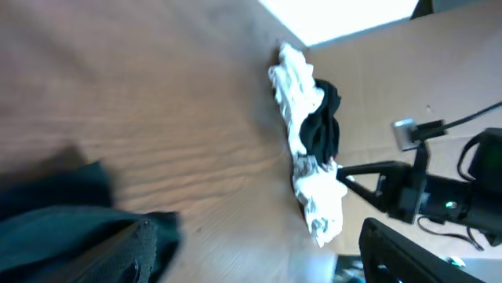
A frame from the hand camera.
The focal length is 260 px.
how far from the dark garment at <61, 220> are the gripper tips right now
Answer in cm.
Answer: 9.7
